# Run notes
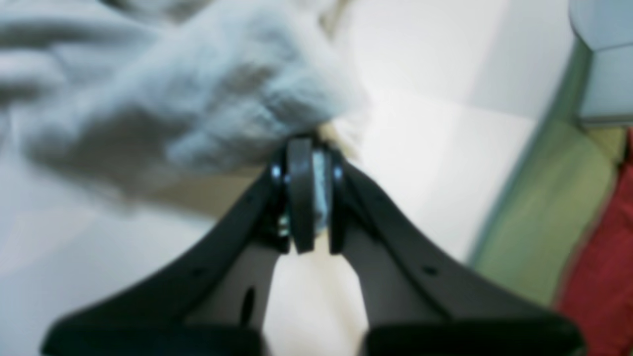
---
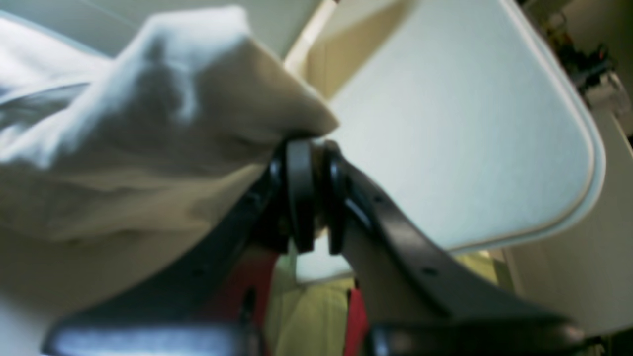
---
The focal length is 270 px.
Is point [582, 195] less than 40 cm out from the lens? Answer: yes
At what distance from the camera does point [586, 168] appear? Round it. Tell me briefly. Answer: I'd say 21 cm.
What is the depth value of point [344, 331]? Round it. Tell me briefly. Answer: Estimated at 55 cm.
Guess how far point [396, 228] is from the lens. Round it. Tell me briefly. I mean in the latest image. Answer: Maybe 7 cm.
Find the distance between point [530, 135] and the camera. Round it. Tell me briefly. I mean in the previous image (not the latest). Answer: It's roughly 30 cm from the lens.
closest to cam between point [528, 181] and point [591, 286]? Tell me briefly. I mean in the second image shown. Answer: Closer: point [528, 181]
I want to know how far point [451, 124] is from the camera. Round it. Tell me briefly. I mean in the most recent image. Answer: Roughly 32 cm from the viewpoint.
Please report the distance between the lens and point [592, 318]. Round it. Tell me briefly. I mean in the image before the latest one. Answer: Roughly 40 cm.
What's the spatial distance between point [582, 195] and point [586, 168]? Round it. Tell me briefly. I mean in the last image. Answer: 2 cm
